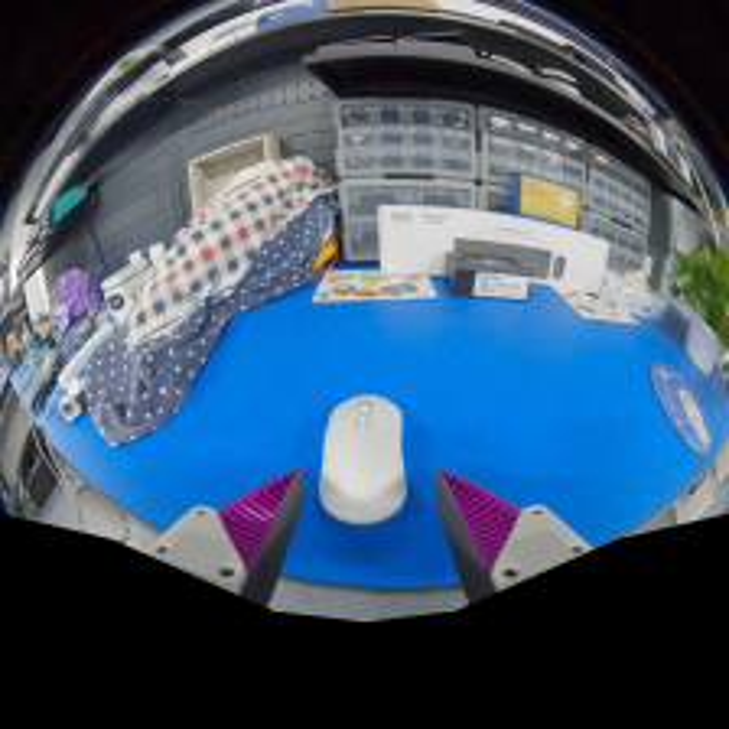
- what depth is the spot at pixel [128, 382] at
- Roughly 30.3 cm.
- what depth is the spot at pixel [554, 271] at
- Roughly 47.9 cm.
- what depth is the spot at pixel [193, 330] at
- Roughly 35.6 cm.
